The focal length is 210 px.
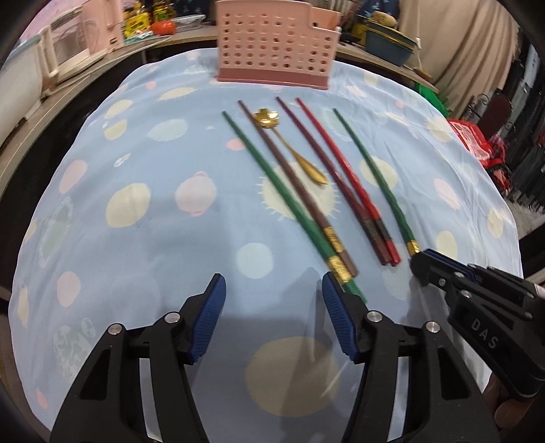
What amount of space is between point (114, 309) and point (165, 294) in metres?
0.04

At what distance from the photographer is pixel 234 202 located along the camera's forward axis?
158 mm

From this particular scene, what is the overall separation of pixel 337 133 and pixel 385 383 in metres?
0.24

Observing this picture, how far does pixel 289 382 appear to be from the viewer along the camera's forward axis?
9.4 centimetres

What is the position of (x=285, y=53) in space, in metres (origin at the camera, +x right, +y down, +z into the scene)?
(0.018, -0.250, 0.239)

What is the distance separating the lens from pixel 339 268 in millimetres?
132

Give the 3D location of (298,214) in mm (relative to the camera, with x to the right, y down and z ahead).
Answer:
(19, -5, 155)

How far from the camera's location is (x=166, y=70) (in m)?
0.29

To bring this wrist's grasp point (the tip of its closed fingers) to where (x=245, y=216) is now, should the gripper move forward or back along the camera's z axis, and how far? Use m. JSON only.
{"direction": "forward", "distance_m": 0.022}

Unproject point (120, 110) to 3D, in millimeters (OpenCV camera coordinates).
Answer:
(-235, -170, 225)

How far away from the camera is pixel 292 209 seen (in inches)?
6.23

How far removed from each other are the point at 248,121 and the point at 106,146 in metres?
0.17

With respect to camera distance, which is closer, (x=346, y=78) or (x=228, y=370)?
(x=228, y=370)

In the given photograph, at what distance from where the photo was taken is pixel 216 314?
98 mm

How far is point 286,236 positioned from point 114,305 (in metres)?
0.13

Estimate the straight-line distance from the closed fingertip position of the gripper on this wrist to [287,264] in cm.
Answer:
1.3

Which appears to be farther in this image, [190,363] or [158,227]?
[158,227]

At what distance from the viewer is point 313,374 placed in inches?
3.86

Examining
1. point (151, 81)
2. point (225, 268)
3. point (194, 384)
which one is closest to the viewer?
point (194, 384)

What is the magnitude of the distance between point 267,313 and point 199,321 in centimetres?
5.1

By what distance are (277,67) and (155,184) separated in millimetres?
252

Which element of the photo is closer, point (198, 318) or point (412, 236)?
point (198, 318)

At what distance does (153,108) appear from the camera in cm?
22.2

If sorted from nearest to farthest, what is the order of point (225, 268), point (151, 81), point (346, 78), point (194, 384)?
point (194, 384) < point (225, 268) < point (151, 81) < point (346, 78)

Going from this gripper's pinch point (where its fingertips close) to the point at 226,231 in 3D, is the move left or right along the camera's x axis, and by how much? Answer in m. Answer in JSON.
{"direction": "left", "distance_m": 0.032}

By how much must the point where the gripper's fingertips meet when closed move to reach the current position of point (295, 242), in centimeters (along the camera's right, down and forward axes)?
(1.6, -2.0, 1.5)

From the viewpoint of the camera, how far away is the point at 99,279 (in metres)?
0.11
